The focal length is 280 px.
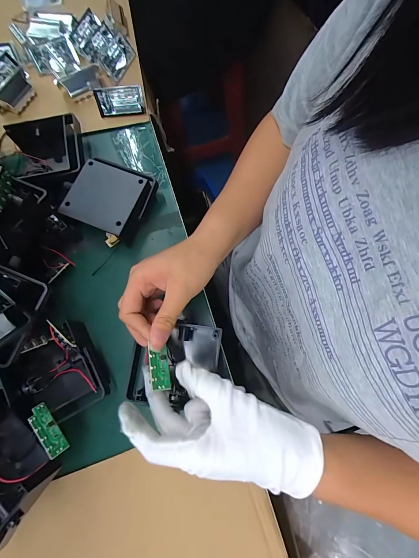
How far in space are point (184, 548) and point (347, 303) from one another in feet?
1.693

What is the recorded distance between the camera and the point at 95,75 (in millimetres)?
424

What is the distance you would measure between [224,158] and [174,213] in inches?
34.32

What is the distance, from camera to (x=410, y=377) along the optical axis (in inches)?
6.81

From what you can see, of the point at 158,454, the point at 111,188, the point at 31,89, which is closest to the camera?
the point at 158,454

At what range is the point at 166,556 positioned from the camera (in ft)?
1.458

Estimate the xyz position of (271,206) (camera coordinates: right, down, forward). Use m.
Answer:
(0.059, -0.068, 0.265)

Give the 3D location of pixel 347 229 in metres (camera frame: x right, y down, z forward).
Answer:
(0.097, -0.034, 0.196)

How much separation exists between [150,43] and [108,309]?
27.23 inches

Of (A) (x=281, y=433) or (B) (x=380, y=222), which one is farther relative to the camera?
(A) (x=281, y=433)

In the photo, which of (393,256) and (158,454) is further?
(158,454)

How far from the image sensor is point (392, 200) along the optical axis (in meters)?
0.173

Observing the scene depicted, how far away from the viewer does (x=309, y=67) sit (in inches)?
10.77

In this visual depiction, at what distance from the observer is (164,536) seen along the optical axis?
18.18 inches

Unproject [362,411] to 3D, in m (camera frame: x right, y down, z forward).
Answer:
(0.113, 0.098, 0.208)

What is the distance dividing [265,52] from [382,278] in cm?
92.2

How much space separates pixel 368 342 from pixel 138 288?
7.38 inches

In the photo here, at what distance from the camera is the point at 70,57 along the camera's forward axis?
1.426 ft

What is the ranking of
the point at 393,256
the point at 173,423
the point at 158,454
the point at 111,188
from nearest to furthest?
the point at 393,256 < the point at 158,454 < the point at 173,423 < the point at 111,188

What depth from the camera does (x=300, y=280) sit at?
23.1 cm

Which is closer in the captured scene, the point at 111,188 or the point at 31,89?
the point at 111,188

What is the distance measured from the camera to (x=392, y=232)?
175 millimetres

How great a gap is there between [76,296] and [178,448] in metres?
0.228
